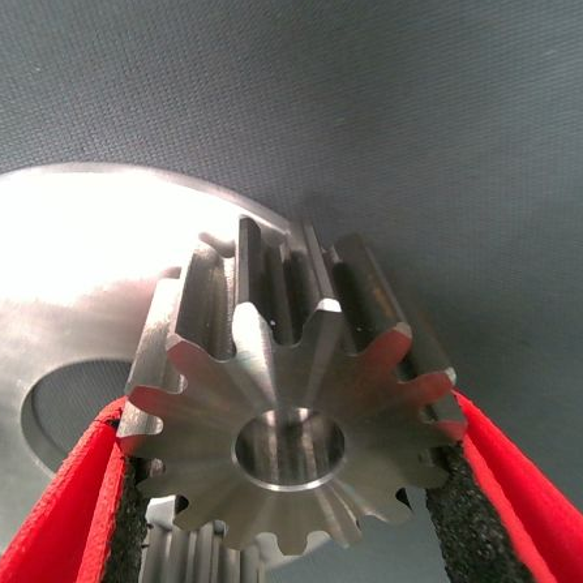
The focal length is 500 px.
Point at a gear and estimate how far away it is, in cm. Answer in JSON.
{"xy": [279, 403], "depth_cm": 6.9}
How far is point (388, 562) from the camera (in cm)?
16.4
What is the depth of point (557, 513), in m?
0.06
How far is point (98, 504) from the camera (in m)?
0.07
